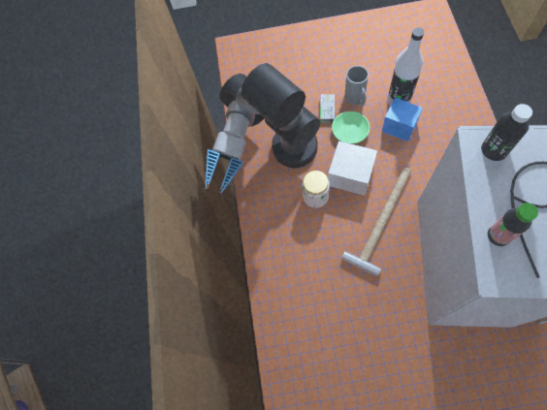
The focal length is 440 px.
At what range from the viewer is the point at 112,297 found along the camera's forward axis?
2249 millimetres

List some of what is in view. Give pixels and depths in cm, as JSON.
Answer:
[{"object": "bottle", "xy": [407, 70], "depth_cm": 124.0}, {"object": "box", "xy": [402, 119], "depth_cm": 130.4}]

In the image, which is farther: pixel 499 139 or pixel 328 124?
pixel 328 124

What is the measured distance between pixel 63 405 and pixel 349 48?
2.01 metres

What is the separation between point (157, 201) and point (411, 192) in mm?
750

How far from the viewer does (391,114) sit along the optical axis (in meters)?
1.31

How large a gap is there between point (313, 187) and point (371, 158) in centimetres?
19.6

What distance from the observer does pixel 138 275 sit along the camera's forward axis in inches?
89.74

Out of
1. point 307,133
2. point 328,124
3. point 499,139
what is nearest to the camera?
point 499,139

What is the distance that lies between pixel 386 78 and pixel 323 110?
10.01 inches

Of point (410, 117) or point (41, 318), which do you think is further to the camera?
point (41, 318)

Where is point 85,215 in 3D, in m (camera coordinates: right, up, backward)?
(-1.030, -0.058, -2.439)

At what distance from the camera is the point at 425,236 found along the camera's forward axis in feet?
3.90

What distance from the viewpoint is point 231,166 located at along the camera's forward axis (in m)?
1.23

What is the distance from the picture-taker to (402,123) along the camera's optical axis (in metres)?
1.30

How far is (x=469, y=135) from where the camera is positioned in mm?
906

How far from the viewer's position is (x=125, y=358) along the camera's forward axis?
212.8cm

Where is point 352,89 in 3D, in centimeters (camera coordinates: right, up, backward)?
(24.7, 36.0, -136.6)
